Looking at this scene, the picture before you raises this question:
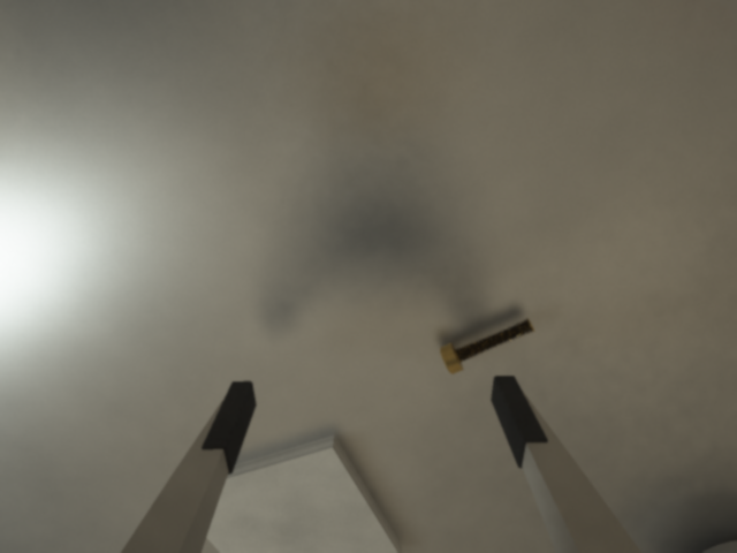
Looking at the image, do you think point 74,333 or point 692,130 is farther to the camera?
point 74,333

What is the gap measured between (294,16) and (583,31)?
83mm

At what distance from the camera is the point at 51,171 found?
0.136 meters

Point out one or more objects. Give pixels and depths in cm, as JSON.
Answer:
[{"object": "bolt", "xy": [481, 345], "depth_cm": 15.4}]

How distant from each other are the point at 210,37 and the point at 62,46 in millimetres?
45

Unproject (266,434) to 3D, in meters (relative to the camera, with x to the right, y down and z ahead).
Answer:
(-0.047, 0.073, 0.187)

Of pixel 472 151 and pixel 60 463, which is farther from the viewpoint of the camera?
pixel 60 463

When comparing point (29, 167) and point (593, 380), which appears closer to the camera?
point (29, 167)

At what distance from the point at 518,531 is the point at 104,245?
0.237m

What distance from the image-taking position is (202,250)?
0.148 meters

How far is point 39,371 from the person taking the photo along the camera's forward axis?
173 mm

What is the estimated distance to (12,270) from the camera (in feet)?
0.501

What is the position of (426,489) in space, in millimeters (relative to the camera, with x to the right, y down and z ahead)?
(29, 105, 200)

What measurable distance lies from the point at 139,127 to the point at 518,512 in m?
0.238

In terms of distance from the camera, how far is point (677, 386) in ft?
0.560

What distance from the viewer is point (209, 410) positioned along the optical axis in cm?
18.1

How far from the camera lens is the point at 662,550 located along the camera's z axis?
0.714 feet

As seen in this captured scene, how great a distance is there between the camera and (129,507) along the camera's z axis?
8.28 inches
